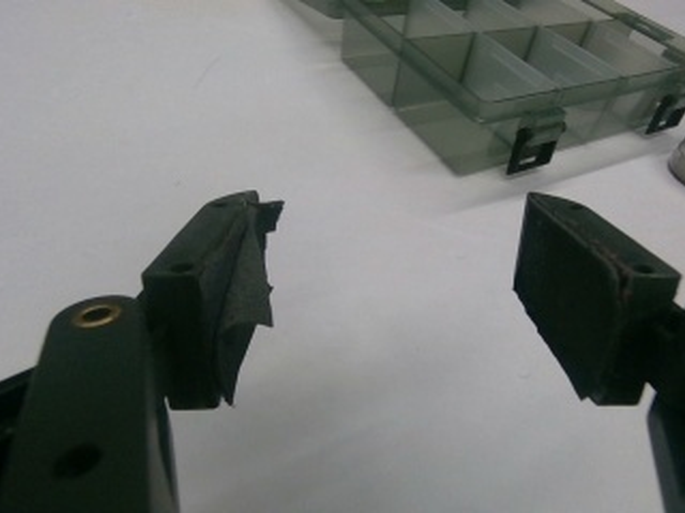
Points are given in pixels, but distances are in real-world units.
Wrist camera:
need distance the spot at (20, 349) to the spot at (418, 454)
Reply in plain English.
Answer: Close to 12.2 cm.
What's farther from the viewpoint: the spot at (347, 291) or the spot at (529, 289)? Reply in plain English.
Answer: The more distant is the spot at (347, 291).
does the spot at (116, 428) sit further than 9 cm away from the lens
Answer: Nope.
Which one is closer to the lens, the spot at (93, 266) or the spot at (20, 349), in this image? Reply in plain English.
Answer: The closer one is the spot at (20, 349).
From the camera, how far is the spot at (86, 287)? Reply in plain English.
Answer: Roughly 16.0 cm.
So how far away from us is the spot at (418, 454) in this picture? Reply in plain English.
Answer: 13.5 cm or so.
